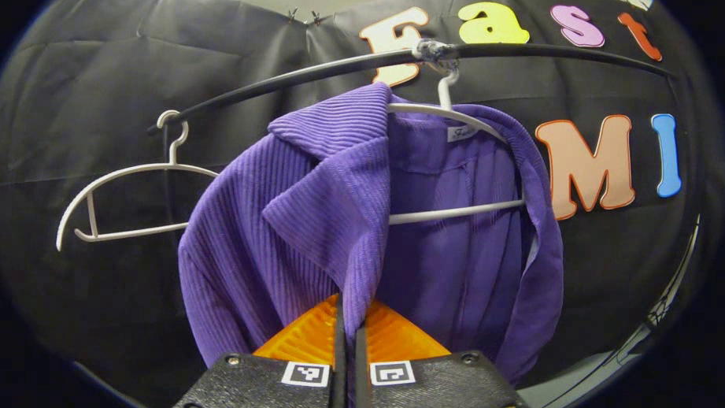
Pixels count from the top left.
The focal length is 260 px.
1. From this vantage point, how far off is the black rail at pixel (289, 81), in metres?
0.232 metres.
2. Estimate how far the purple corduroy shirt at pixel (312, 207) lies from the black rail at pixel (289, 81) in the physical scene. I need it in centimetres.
19.0 centimetres.
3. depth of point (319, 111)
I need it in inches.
5.6 inches.
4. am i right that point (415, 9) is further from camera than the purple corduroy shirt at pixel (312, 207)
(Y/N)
Y.
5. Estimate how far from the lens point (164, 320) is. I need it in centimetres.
37.9 centimetres.
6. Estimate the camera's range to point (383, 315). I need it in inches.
4.6 inches.
